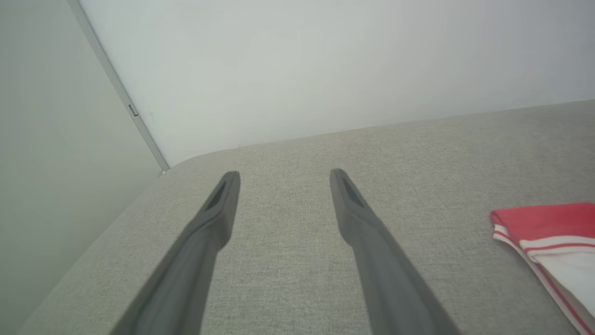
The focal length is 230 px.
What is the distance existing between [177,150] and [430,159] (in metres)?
0.74

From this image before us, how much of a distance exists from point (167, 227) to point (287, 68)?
17.90 inches

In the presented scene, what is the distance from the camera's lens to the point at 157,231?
0.31 meters

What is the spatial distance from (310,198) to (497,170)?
22.8 centimetres

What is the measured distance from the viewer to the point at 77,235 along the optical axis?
1.598 feet

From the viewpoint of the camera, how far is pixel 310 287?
0.660ft

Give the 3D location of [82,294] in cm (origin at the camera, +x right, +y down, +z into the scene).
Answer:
(-25.1, 15.5, 24.9)

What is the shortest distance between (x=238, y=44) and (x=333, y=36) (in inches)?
9.29

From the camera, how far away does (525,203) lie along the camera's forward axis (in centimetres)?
22.1

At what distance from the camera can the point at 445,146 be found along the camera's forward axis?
33.6 cm

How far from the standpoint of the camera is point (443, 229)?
21.9 centimetres

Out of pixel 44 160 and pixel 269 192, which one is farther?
pixel 44 160

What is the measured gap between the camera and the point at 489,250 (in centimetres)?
19.2

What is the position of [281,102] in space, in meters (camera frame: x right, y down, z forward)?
(-0.044, -0.163, 0.633)

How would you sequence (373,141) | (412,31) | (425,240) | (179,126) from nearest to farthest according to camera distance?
(425,240) < (373,141) < (412,31) < (179,126)

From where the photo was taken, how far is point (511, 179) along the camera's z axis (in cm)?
25.1

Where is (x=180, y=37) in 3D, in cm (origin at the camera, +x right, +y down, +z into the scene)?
(-29.7, -31.4, 56.5)

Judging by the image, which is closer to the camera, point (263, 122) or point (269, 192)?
point (269, 192)

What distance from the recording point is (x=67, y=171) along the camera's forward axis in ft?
1.58

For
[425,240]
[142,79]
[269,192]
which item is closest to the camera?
[425,240]

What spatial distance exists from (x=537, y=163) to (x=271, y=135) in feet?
1.87

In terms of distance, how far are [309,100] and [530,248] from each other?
1.737 feet

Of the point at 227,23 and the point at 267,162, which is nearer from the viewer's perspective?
the point at 267,162
